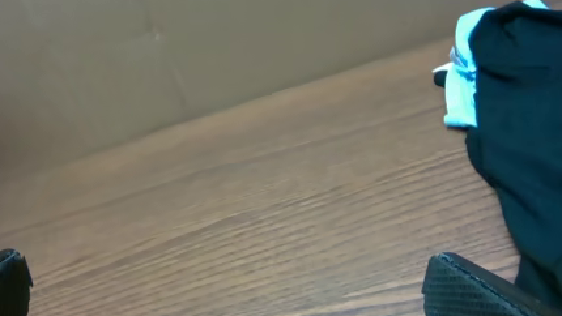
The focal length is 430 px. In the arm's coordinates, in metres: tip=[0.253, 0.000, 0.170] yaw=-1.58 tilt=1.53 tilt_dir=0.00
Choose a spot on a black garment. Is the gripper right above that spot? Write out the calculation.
Black garment: pixel (557, 141)
Spot straight below the gripper: below the picture
Gap right in the picture ≈ 0.198 m
Gap up in the picture ≈ 0.194 m
Picture right, in the arm's axes = (cos(yaw), sin(yaw)) = (cos(-1.58), sin(-1.58)) = (-0.009, -1.000)
Picture up, in the arm's axes = (-sin(yaw), cos(yaw)) = (1.000, -0.009)
Move = gap right × picture right + gap up × picture up = 0.198 × (-0.009, -1.000) + 0.194 × (1.000, -0.009) = (0.192, -0.200) m
New position = tip + move = (0.253, 0.000) + (0.192, -0.200) = (0.445, -0.200) m
Distance to move = √(0.192² + (-0.200)²) = 0.277 m
Lined up (within 0.02 m)? 0.277 ≥ 0.02, so no
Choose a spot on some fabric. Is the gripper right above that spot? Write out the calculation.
Fabric: pixel (458, 81)
Spot straight below the gripper: below the picture
Gap right in the picture ≈ 0.204 m
Gap up in the picture ≈ 0.359 m
Picture right, in the arm's axes = (cos(yaw), sin(yaw)) = (cos(-1.58), sin(-1.58)) = (-0.009, -1.000)
Picture up, in the arm's axes = (-sin(yaw), cos(yaw)) = (1.000, -0.009)
Move = gap right × picture right + gap up × picture up = 0.204 × (-0.009, -1.000) + 0.359 × (1.000, -0.009) = (0.357, -0.207) m
New position = tip + move = (0.253, 0.000) + (0.357, -0.207) = (0.610, -0.207) m
Distance to move = √(0.357² + (-0.207)²) = 0.413 m
Lined up (within 0.02 m)? 0.413 ≥ 0.02, so no
